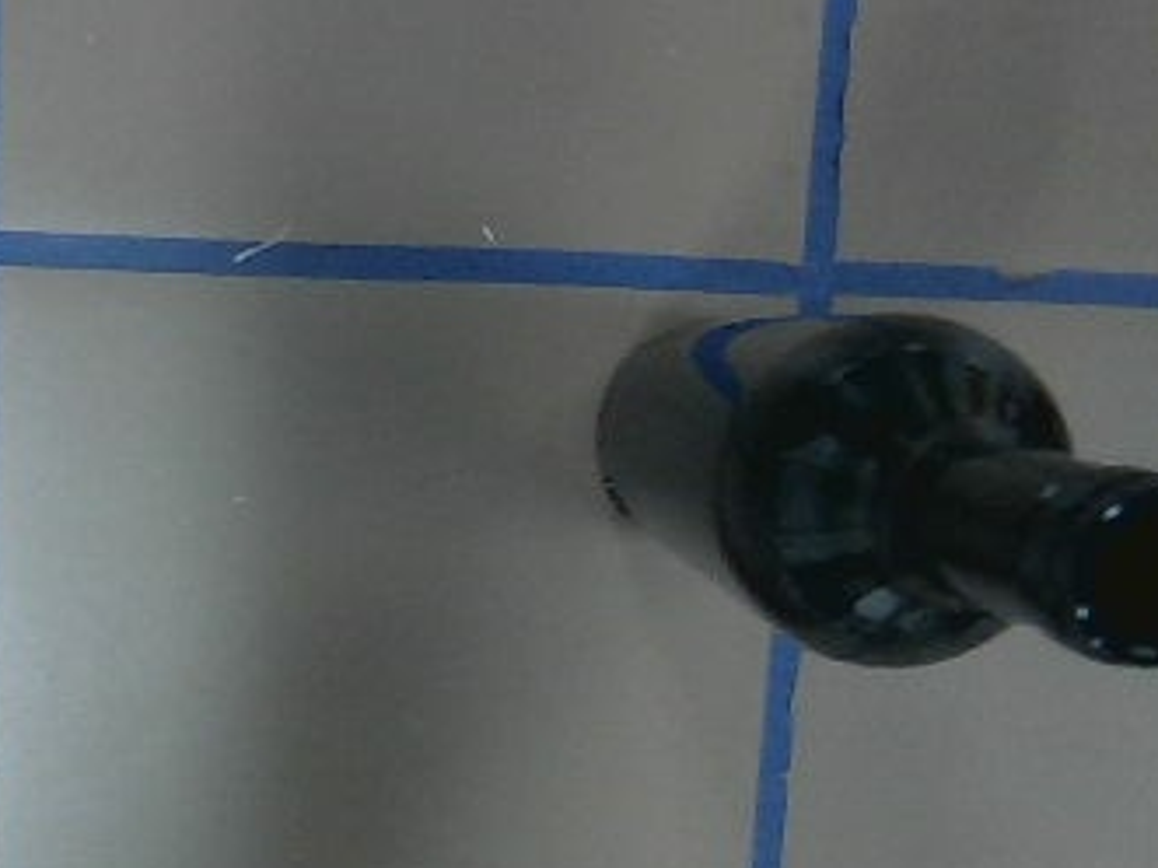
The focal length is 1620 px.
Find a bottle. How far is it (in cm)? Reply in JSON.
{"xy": [876, 474], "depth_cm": 30.0}
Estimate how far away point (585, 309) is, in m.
0.47
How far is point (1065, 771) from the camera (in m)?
0.50
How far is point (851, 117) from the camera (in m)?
0.46
